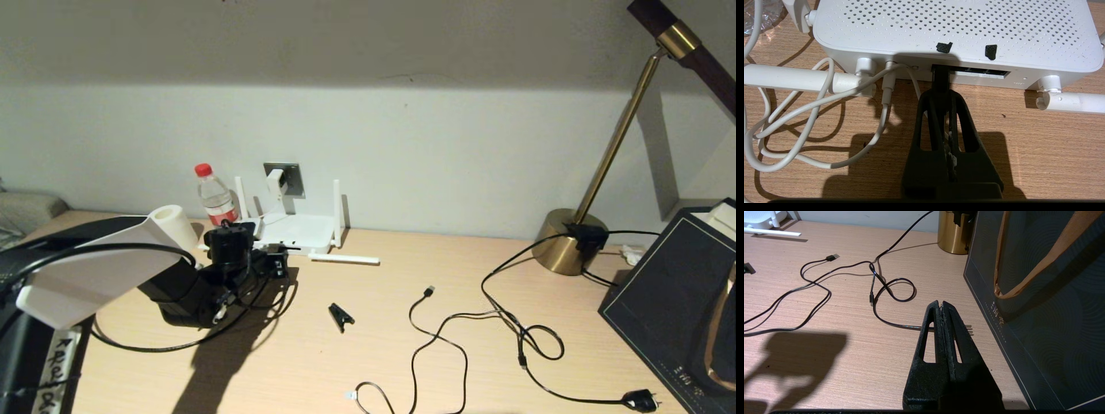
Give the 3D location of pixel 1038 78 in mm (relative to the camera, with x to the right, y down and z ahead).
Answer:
(83, -19, 133)

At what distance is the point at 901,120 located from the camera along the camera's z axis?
0.445 ft

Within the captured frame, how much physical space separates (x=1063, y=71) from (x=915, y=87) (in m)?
0.100

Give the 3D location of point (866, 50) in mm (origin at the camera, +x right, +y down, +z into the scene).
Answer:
(-37, -34, 114)

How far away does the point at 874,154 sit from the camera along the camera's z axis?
0.126m

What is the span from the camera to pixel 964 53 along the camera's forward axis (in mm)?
117

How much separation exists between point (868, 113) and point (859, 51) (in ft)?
0.150

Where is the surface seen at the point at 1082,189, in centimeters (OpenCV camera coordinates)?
(11.3, 6.1, 13.0)

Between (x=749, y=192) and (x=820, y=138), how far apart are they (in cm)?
5.0

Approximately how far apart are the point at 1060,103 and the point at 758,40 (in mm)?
234

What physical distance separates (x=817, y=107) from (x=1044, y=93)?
0.147m

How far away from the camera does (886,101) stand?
0.378ft

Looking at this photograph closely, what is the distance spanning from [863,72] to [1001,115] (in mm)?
107

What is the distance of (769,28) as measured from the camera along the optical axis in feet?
0.498

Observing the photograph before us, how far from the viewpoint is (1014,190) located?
0.413 ft

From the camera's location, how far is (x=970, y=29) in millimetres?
122

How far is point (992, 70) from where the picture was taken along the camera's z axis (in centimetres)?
13.2

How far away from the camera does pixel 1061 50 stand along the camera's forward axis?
12.2cm
